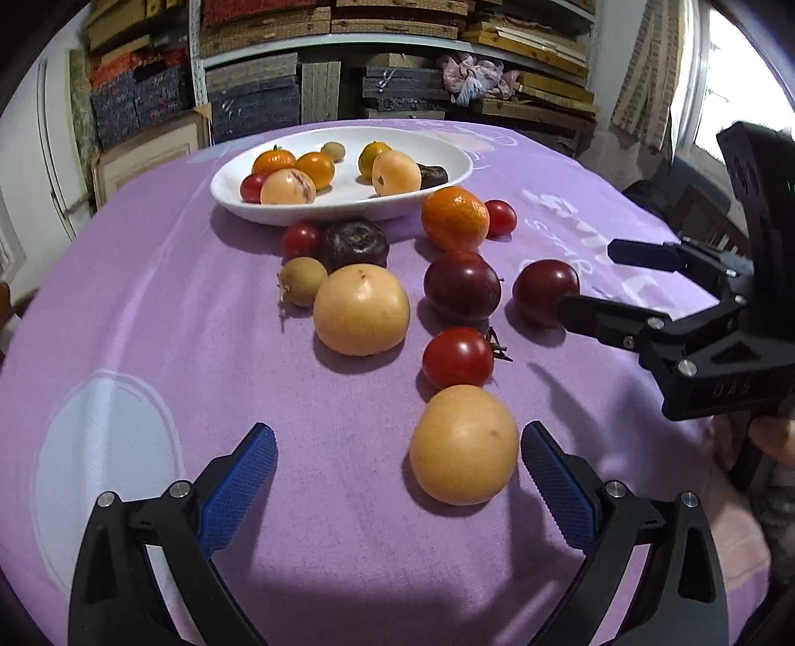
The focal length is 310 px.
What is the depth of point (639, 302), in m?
0.199
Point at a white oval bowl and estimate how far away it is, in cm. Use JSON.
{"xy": [348, 211], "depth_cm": 18.5}
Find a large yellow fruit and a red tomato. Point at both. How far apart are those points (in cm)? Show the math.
Large yellow fruit: pixel (361, 308), depth ≈ 12.7 cm
Red tomato: pixel (457, 357), depth ≈ 12.3 cm
Gap in the image plane ≈ 4.4 cm
Depth gap = 12.7 - 12.3 = 0.4 cm
Straight-line distance = √(gap in the image plane² + depth gap²) = √(4.4² + 0.4²) = 4.4 cm
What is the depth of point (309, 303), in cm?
16.1
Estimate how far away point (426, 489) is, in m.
0.100
